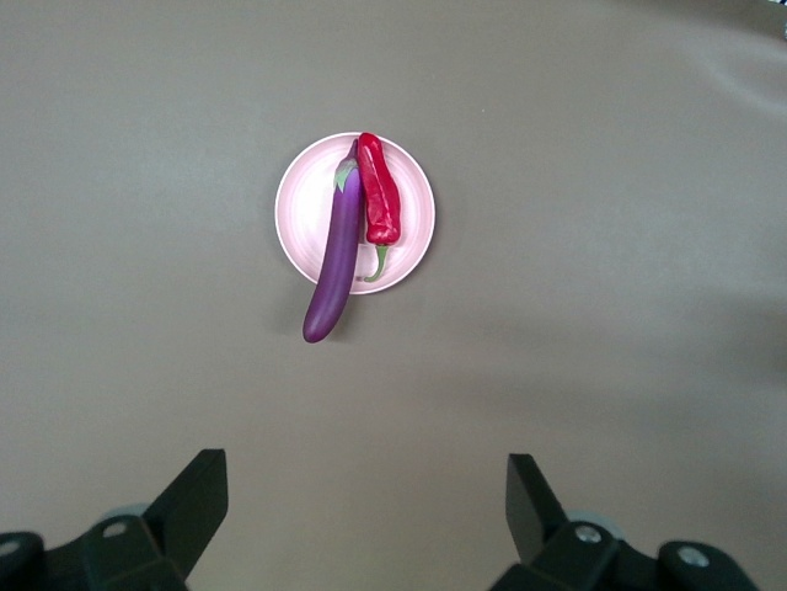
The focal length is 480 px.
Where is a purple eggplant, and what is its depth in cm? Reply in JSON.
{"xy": [332, 292], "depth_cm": 56.0}
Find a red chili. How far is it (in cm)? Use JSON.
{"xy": [384, 227], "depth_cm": 58.0}
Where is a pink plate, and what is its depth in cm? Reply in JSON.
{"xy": [304, 196], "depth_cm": 60.8}
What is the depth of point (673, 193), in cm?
62.4
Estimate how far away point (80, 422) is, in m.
0.640
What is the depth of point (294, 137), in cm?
60.6
